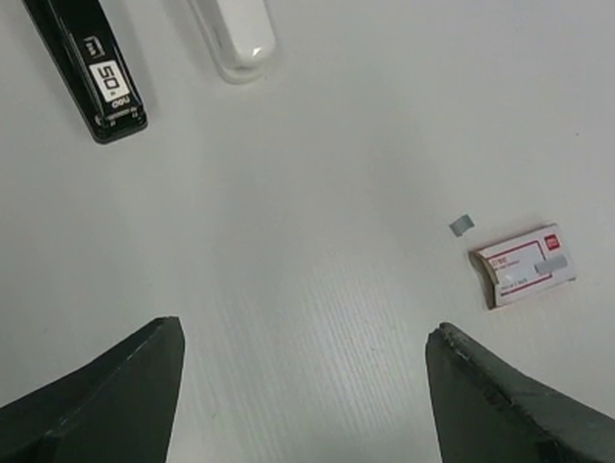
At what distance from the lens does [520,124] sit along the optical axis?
1.414 feet

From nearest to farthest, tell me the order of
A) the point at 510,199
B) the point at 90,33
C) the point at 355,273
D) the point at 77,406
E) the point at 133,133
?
the point at 77,406
the point at 90,33
the point at 133,133
the point at 355,273
the point at 510,199

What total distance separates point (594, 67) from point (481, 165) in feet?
0.45

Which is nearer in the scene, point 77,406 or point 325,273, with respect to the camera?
point 77,406

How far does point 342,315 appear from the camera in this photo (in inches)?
14.27

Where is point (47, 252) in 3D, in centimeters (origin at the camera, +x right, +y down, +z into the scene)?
(-14.0, 1.1, 31.9)

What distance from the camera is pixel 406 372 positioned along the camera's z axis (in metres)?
0.37

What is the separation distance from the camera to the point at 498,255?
393 mm

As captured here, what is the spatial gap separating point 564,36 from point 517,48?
46 mm

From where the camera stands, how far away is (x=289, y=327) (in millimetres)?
351

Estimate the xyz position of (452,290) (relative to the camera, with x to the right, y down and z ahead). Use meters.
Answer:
(0.093, 0.039, 0.388)

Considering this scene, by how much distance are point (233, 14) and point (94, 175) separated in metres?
0.12

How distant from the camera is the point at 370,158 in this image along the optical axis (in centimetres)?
39.0

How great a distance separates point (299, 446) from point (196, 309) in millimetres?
98

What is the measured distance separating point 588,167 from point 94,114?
0.34 meters

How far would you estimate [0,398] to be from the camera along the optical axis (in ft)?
0.98

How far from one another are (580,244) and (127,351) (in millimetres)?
385

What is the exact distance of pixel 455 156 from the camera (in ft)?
1.34

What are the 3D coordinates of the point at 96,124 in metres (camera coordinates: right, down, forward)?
(-0.114, -0.058, 0.325)

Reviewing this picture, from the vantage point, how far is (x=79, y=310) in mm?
319

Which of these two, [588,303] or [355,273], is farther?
[588,303]

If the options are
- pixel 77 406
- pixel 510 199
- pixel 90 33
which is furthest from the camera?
pixel 510 199
